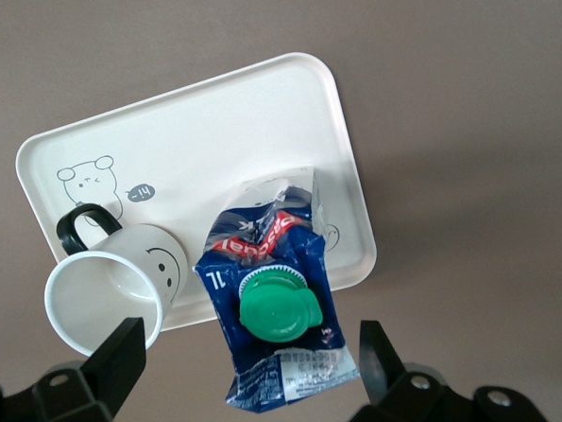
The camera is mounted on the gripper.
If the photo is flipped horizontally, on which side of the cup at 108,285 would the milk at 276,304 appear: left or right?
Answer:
left
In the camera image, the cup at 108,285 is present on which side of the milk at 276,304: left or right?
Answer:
left
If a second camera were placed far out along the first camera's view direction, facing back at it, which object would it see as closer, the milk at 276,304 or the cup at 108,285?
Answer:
the cup
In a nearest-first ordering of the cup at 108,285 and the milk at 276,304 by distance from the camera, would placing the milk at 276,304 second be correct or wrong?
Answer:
wrong
